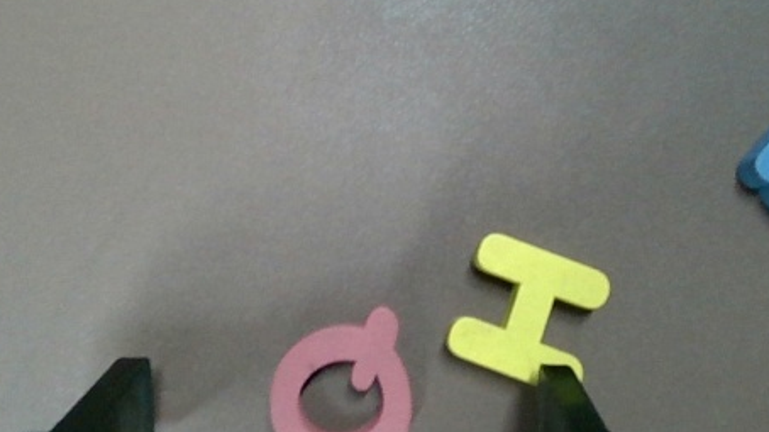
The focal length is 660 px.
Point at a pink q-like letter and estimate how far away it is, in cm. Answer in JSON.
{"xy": [339, 395], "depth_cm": 15.3}
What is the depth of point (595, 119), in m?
0.17
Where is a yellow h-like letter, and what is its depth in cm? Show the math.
Position in the image: (529, 309)
Endpoints: (508, 377), (550, 250)
Span in the image = √((550 - 508)² + (377 - 250)²) = 134 px
Physical span ≈ 3.0 cm
Depth = focal length · physical span / span in the image = 660 · 3.0 / 134 = 14.8 cm
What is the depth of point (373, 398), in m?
0.15
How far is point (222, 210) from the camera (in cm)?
16.0
